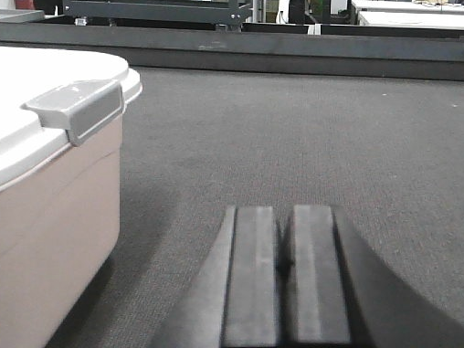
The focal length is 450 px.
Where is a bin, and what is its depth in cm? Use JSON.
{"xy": [41, 212], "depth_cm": 23.5}
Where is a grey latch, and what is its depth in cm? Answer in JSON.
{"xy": [73, 105], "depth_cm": 23.5}
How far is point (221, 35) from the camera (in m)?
0.915
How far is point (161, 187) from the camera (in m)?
0.476
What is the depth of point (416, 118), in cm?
70.7
